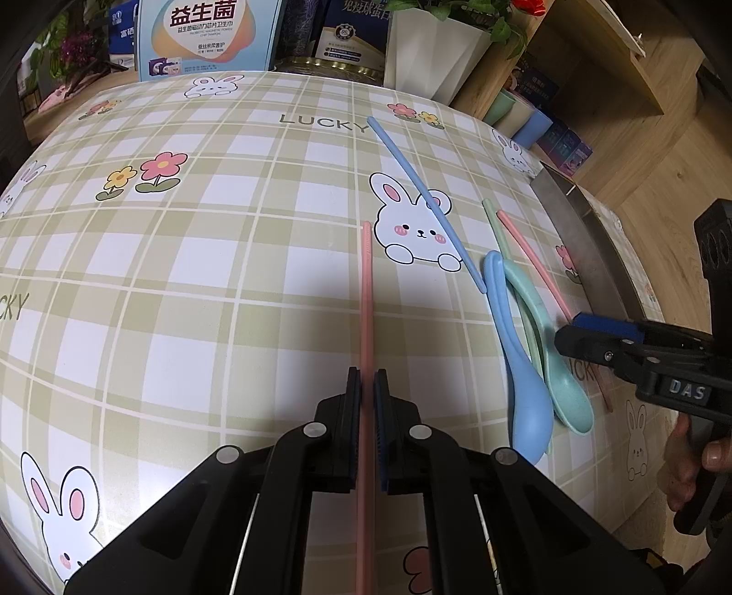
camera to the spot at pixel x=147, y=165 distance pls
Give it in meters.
Approximately 0.157 m.
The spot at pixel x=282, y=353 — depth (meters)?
Around 0.128 m.
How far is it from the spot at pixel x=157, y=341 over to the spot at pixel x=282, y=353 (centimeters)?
The distance is about 6.5 cm.
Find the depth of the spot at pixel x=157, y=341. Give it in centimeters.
Maybe 11.0 cm.
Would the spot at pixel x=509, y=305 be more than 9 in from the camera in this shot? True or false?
false
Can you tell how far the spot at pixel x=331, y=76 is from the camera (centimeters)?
Looks like 39.5 cm.
